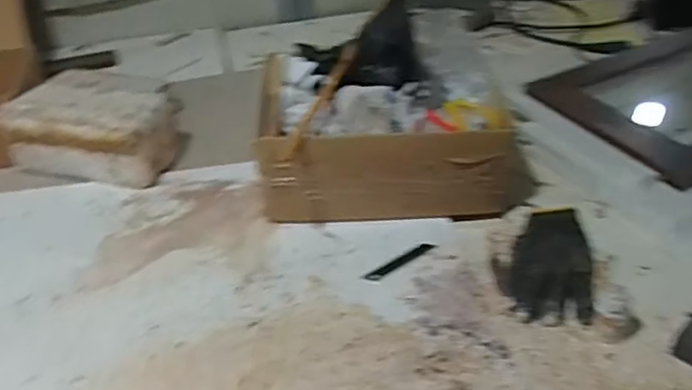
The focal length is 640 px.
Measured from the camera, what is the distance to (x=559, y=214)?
31.55 inches

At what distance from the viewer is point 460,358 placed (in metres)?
0.64

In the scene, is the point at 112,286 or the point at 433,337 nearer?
the point at 433,337

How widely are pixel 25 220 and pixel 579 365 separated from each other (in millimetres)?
700

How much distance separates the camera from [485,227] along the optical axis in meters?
0.82

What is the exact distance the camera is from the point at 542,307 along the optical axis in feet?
2.27

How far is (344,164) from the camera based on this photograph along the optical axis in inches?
31.03

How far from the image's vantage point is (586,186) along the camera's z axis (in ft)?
2.89

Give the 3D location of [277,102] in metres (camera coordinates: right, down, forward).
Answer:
(-0.088, -0.119, 0.823)

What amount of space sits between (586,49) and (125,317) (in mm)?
1015

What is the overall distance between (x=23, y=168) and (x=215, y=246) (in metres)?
0.36

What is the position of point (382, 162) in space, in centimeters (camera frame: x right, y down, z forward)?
(4.5, -4.0, 79.4)

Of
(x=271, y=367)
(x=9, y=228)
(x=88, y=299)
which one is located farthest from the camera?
(x=9, y=228)

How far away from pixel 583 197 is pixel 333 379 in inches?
17.93

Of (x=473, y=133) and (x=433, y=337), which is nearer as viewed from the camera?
(x=433, y=337)

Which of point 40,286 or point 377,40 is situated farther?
point 377,40

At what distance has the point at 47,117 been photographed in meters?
0.88

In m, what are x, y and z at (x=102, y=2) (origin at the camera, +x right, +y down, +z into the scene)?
(-0.526, -0.413, 1.379)

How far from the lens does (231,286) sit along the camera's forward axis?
74.9cm

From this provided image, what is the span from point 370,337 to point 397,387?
0.231 ft

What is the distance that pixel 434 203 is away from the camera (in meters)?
0.82

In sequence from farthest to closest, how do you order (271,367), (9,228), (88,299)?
(9,228)
(88,299)
(271,367)

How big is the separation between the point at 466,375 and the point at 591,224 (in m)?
0.31
